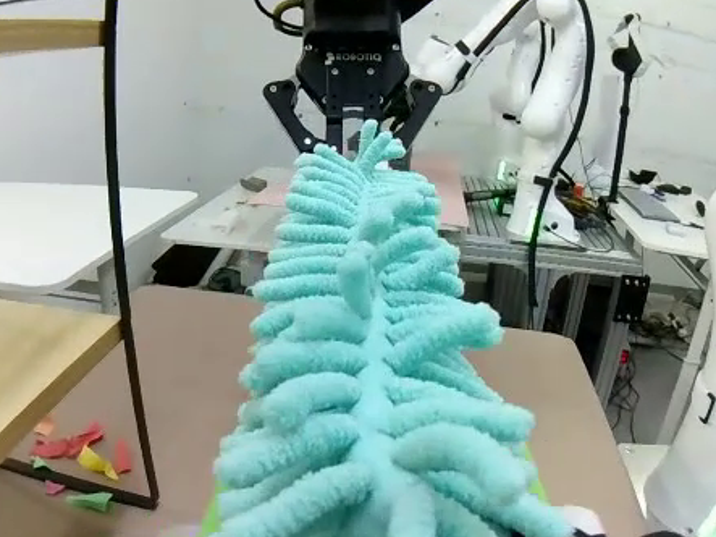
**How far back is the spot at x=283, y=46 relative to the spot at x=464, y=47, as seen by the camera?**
It's 1.42 m deeper.

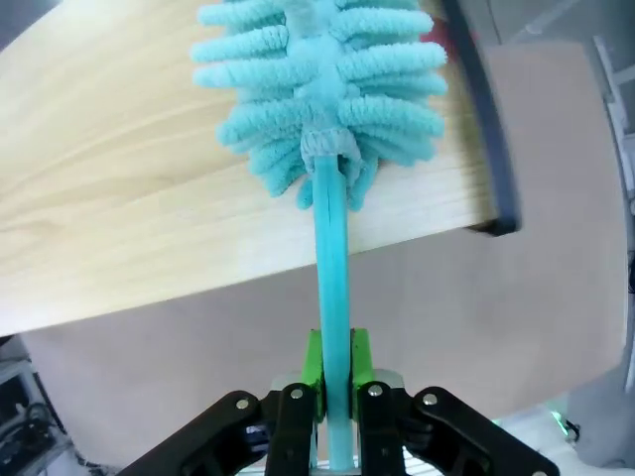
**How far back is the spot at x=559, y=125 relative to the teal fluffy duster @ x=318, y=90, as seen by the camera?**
It's 0.28 m deeper.

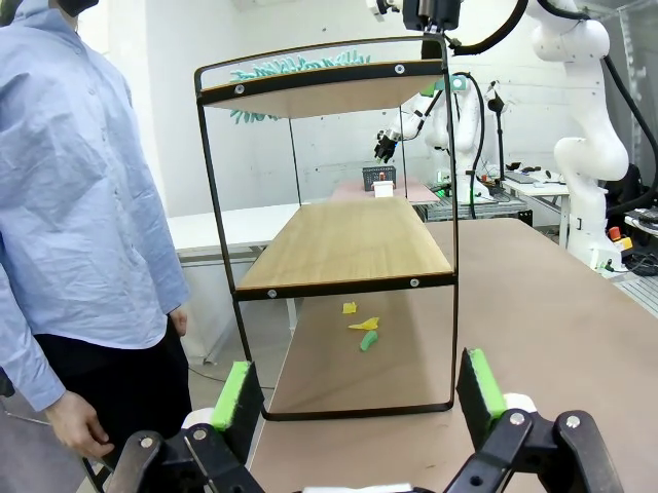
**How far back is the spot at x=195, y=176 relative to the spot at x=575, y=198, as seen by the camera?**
It's 1.25 m deeper.

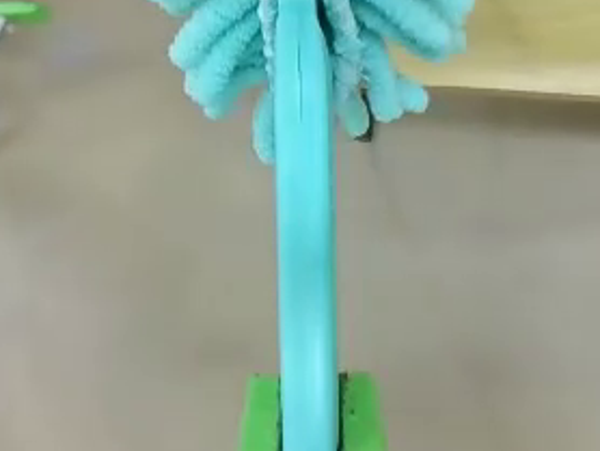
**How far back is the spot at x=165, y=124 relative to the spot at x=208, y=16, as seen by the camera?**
It's 0.52 m deeper.

